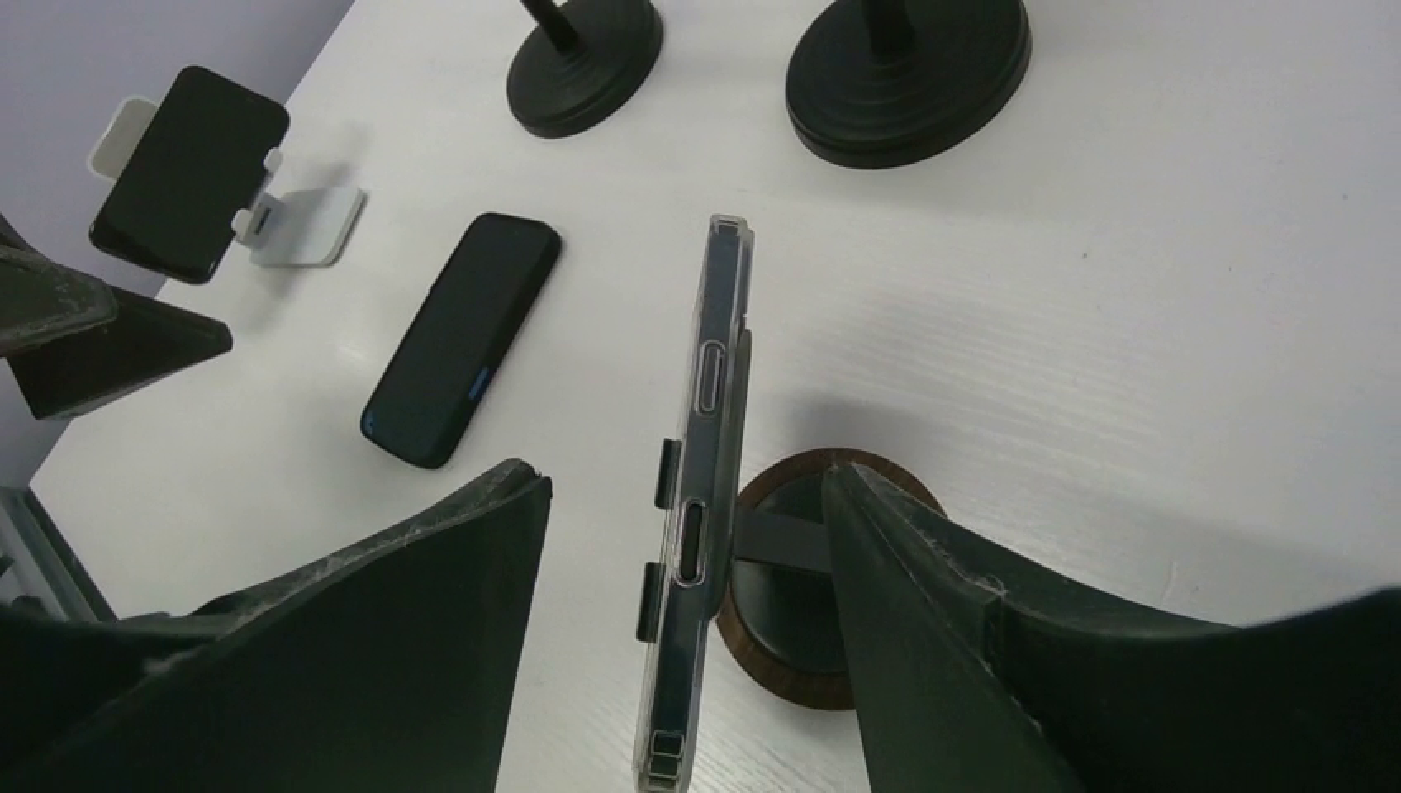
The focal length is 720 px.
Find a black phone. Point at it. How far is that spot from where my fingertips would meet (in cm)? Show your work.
Where the fingertips would meet: pixel (683, 481), depth ≈ 14.9 cm
Black phone: pixel (192, 177), depth ≈ 48.1 cm
Forward = object depth - fingertip depth = 48.1 - 14.9 = 33.2 cm
Right of the fingertips ≈ -34.0 cm
Down from the fingertips ≈ -16.5 cm
Distance = sqrt(forward^2 + right^2 + down^2) = sqrt(33.2^2 + (-34.0)^2 + (-16.5)^2) = 50.3 cm
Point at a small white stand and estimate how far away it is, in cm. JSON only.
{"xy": [294, 227], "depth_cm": 54.5}
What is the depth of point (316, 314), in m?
0.49
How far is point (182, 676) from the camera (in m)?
0.05
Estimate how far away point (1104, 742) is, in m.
0.06
